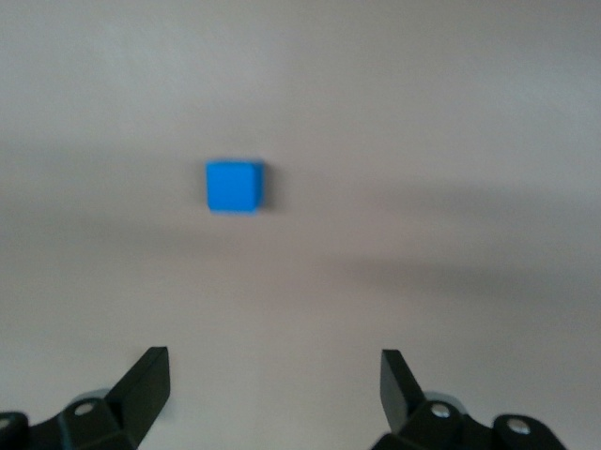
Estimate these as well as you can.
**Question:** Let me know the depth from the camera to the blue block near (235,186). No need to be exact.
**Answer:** 0.36 m

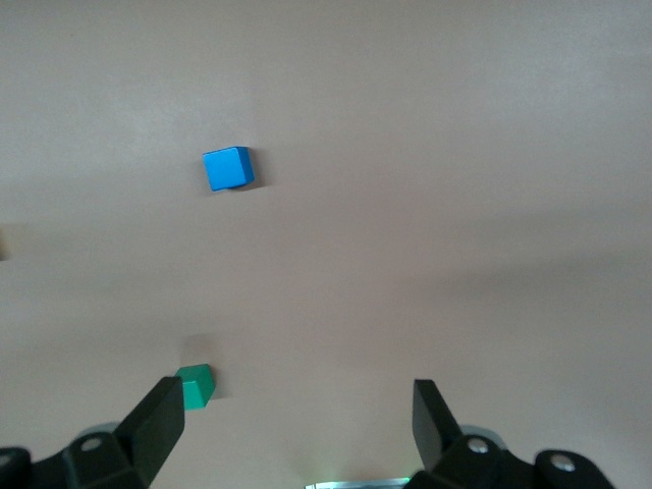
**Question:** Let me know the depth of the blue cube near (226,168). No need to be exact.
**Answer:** 0.51 m

